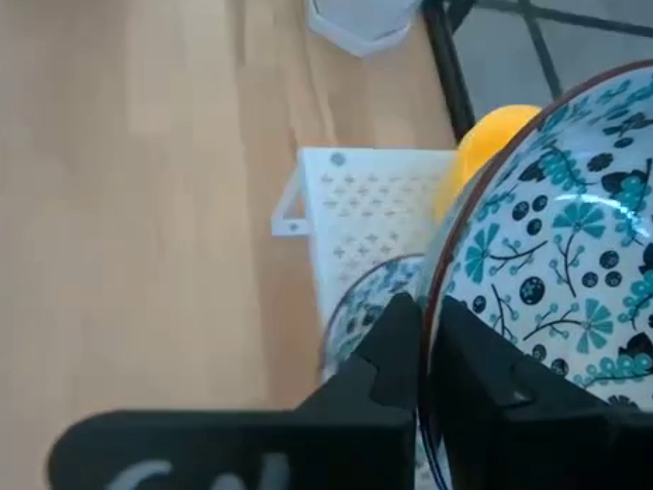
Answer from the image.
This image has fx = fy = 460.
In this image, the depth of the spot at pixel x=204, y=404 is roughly 34.5 centimetres.
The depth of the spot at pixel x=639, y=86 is 11.7 centimetres.
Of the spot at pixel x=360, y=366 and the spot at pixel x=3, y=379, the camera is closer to the spot at pixel x=360, y=366.
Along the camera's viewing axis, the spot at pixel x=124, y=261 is 36.3 centimetres out.
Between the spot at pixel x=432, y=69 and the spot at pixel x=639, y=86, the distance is 46.8 centimetres.
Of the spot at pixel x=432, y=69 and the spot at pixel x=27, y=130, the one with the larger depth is the spot at pixel x=432, y=69.
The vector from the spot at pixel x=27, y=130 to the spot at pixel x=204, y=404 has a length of 25.7 centimetres.
